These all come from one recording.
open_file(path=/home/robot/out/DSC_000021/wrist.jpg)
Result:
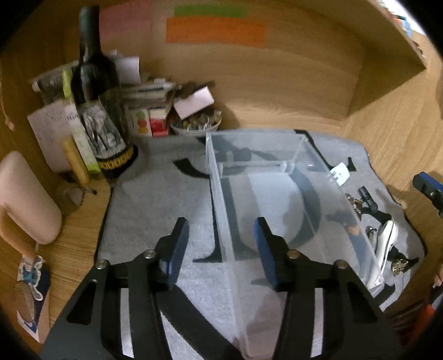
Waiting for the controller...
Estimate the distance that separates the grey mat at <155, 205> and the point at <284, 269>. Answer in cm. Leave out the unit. 20.4
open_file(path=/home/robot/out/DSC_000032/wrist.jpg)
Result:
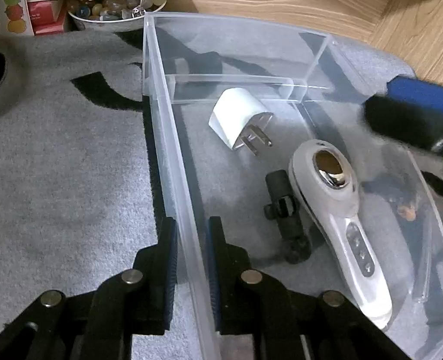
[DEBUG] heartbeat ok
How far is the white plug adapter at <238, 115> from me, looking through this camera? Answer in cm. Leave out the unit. 17.5
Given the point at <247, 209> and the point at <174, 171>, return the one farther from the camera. point at <247, 209>
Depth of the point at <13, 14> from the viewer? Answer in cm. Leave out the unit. 14.1
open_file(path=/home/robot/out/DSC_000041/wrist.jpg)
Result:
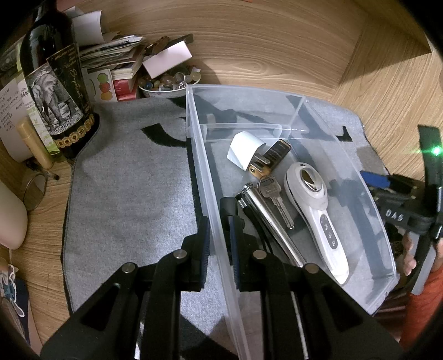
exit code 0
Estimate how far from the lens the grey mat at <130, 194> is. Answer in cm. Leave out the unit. 16.5
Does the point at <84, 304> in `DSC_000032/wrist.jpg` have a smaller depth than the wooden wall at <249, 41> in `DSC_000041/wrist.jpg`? yes
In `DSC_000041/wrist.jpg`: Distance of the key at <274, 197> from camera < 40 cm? yes
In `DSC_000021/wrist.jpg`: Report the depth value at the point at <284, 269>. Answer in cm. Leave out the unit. 6.7
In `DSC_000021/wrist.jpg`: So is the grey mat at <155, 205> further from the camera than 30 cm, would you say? no
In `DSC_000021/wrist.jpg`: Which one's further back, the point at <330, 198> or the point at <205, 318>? point at <330, 198>
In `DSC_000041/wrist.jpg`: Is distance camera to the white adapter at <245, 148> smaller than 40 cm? yes
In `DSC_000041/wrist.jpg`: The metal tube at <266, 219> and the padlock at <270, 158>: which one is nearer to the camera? metal tube
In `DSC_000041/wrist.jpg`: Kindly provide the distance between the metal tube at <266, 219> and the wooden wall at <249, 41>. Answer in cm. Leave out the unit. 33.0
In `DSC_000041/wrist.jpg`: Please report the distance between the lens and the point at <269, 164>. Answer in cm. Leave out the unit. 19.4
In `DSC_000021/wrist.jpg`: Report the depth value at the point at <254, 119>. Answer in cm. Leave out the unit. 41.1
